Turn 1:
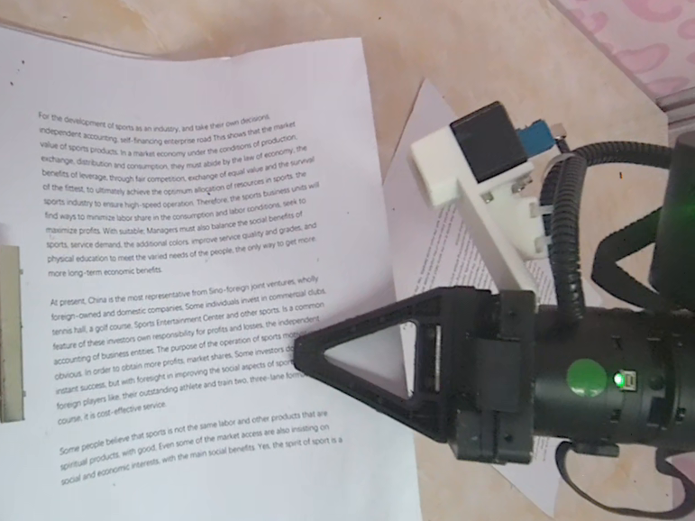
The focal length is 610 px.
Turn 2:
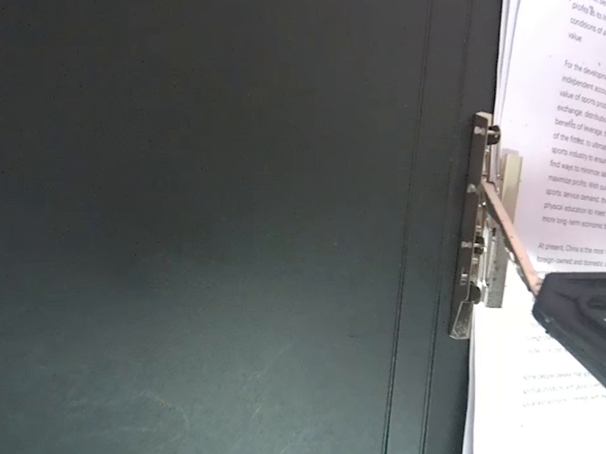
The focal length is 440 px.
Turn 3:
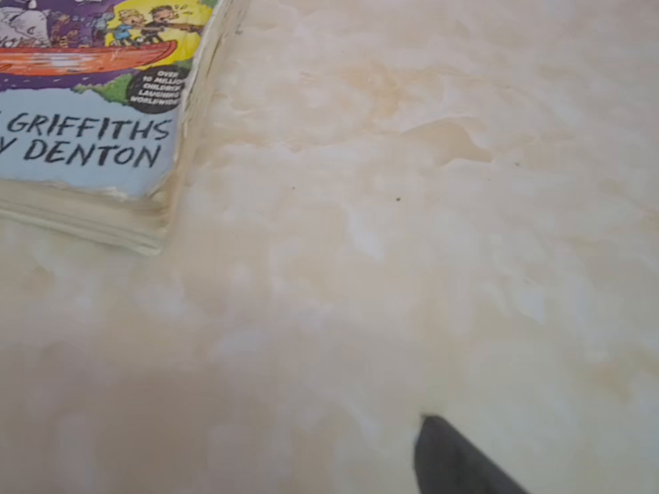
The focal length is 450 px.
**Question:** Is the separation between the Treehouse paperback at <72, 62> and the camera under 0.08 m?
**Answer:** no

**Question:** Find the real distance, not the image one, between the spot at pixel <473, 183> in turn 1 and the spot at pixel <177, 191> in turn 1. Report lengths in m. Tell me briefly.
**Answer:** Around 0.149 m, point to point.

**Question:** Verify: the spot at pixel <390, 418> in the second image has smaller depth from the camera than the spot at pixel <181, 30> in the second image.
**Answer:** no

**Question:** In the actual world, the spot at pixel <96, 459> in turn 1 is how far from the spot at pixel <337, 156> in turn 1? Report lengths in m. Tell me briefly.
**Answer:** ~0.209 m

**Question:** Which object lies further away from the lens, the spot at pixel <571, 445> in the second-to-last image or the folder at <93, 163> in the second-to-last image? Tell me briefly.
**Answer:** The spot at pixel <571, 445> in the second-to-last image is the more distant one.

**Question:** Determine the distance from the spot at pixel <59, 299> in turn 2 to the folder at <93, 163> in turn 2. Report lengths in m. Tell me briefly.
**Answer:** About 0.044 m apart.

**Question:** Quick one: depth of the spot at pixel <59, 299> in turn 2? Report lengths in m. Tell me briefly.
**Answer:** It's about 0.156 m away.

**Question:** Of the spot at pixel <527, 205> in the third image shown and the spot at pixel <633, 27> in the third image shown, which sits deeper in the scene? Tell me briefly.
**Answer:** The spot at pixel <633, 27> in the third image shown is the farther one.

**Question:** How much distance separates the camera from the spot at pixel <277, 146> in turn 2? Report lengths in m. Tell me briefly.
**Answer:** The camera is 0.171 m from the spot at pixel <277, 146> in turn 2.

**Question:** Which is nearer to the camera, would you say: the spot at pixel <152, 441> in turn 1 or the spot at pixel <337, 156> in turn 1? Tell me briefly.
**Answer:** Pretty sure it's the spot at pixel <152, 441> in turn 1.

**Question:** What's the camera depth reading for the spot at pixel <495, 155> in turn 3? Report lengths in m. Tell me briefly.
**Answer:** The camera is 0.253 m from the spot at pixel <495, 155> in turn 3.

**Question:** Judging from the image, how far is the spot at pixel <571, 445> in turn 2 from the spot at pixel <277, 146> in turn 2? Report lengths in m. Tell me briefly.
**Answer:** About 0.219 m.

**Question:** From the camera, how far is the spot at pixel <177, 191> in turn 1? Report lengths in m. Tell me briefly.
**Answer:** About 0.315 m.

